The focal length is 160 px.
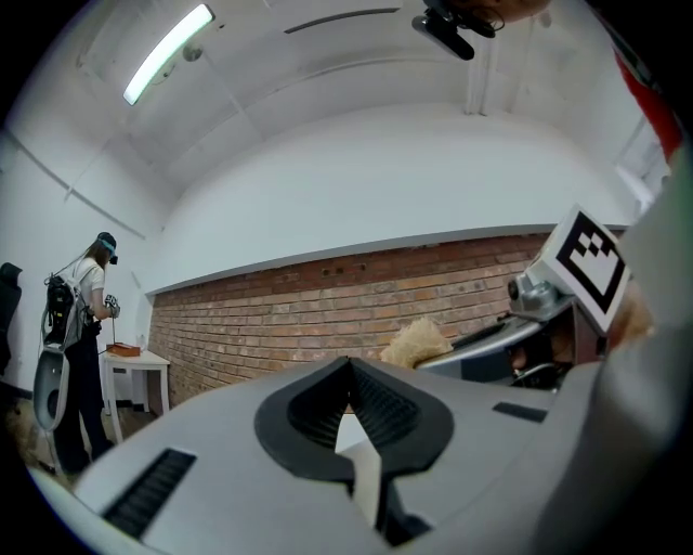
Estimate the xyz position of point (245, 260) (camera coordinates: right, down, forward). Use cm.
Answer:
(-57.5, -9.1, 84.4)

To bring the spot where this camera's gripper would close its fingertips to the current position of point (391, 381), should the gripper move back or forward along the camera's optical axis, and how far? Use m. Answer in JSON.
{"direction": "back", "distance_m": 0.036}

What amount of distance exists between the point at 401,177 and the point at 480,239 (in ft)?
1.785

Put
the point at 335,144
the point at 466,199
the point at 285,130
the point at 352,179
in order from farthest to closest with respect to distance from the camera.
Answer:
the point at 285,130
the point at 335,144
the point at 352,179
the point at 466,199

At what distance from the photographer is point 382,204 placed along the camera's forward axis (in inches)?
29.80

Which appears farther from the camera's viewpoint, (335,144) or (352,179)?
(335,144)

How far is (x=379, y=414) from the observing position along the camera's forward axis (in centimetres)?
7.3

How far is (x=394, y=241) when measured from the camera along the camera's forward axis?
27.66 inches

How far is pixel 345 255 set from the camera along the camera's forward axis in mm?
858

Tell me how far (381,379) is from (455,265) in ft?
2.688

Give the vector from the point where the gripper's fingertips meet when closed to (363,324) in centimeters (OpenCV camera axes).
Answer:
(7.0, 16.4, 60.7)

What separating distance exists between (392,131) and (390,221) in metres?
0.924

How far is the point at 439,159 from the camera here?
2.606 feet

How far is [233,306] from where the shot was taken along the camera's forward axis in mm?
932

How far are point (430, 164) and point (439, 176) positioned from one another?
12.0cm

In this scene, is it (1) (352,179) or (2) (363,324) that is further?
(1) (352,179)

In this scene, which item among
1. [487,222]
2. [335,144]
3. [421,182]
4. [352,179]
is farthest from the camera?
[335,144]

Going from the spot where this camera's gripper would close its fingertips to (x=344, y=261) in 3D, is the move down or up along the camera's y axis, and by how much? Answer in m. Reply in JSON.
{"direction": "up", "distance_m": 0.131}

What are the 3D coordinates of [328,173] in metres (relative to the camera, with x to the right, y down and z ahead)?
(-0.110, -0.651, 0.933)

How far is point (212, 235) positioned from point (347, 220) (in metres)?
1.063

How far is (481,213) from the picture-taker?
62.7 centimetres

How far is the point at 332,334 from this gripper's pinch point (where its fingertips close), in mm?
663

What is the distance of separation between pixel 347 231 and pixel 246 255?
598 millimetres

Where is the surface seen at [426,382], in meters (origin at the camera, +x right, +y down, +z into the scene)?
(0.039, 0.051, 0.067)

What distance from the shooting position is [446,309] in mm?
653

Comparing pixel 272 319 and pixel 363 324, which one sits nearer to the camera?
pixel 363 324

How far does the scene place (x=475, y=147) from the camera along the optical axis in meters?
0.781
